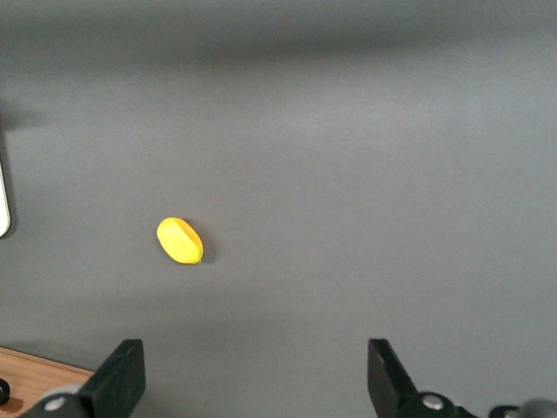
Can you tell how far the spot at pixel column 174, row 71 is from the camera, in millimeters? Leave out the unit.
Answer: 574
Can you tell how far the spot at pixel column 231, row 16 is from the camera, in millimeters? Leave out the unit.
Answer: 561
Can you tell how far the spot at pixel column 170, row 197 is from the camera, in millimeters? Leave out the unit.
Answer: 602
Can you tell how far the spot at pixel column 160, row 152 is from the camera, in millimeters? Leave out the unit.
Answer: 592
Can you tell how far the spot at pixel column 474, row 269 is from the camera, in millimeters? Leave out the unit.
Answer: 609
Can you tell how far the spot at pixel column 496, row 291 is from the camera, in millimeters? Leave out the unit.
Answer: 615
